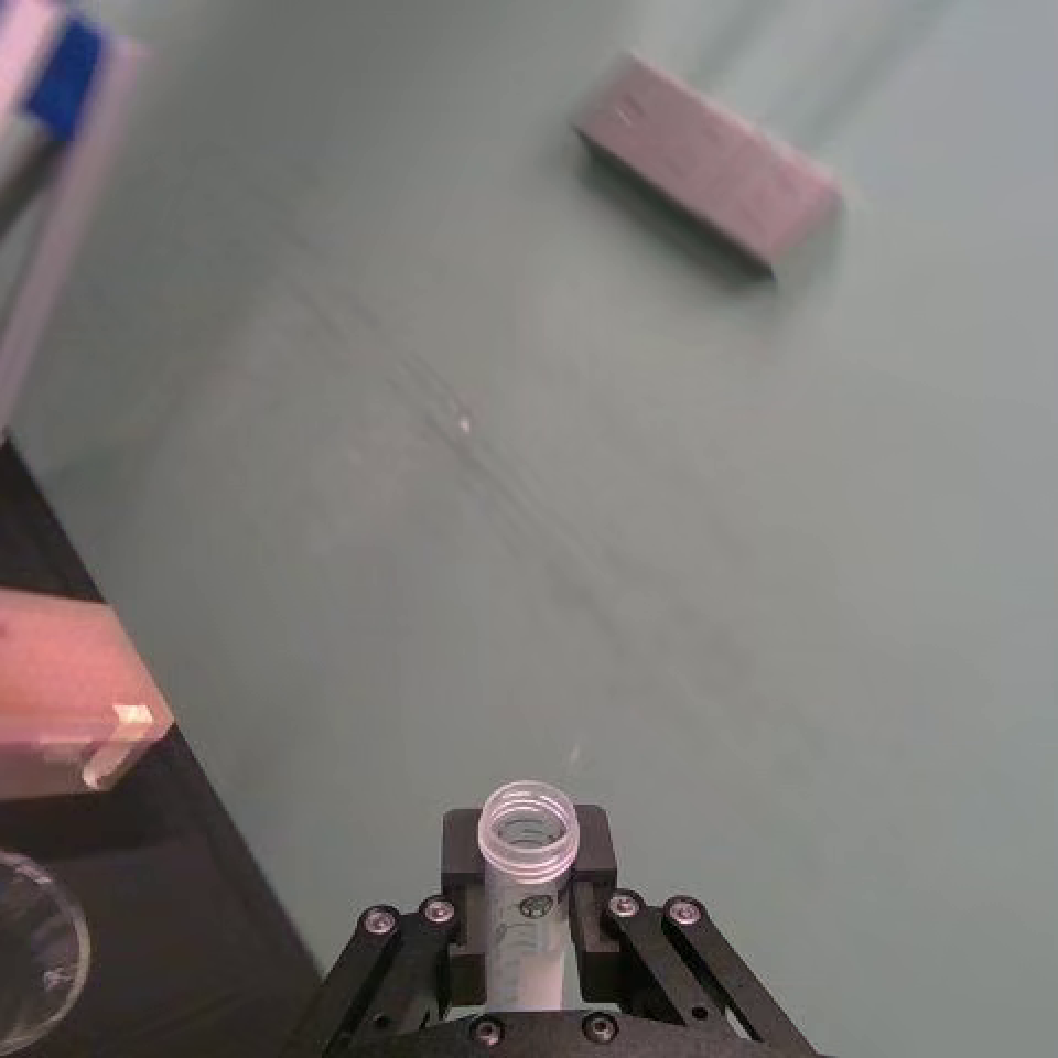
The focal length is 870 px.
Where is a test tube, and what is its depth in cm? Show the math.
Position in the image: (530, 816)
Edges: (488, 895), (567, 895)
Apparent size = 567 - 488 = 79 px
True size ≈ 1.3 cm
Distance = focal length * true size / apparent size = 870 * 1.3 / 79 = 14.3 cm
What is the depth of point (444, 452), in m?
0.864
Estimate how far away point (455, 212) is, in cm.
90.6
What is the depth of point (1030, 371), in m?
0.656
